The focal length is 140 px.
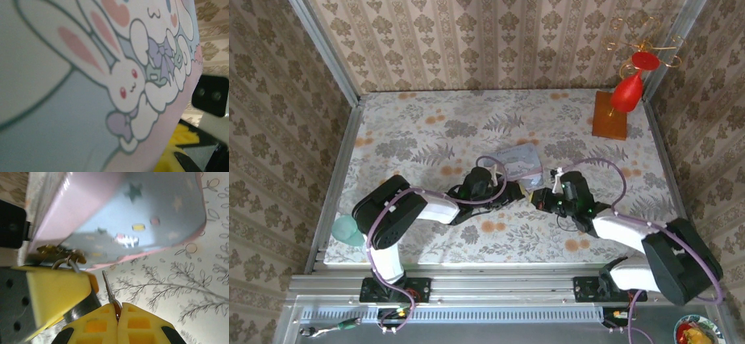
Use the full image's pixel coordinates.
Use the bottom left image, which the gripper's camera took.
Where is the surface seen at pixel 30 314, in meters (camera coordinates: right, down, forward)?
(-0.051, 0.034, 0.084)

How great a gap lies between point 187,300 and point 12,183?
32.62 inches

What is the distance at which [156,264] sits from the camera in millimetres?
139

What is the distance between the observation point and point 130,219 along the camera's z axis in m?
0.061

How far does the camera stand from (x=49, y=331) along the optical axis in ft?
0.969

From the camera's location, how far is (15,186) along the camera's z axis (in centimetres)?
64.0

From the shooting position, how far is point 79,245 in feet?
0.292

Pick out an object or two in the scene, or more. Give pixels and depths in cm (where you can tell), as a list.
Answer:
- flowered tabletop (179, 279): 12.3 cm
- padlock (64, 261): 10.5 cm
- key (109, 288)
- starred underside (143, 208)

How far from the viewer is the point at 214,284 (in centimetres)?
10.5

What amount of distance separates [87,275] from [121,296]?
3.07 inches

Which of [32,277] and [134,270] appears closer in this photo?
[32,277]

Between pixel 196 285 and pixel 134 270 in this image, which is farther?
pixel 134 270

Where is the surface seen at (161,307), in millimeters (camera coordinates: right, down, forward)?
(44, 47, 131)

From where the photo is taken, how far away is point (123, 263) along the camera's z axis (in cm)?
17.1

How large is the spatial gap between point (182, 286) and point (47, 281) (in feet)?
0.350

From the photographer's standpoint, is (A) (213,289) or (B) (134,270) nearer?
(A) (213,289)

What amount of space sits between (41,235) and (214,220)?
0.411 feet

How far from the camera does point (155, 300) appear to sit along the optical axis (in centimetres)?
13.7
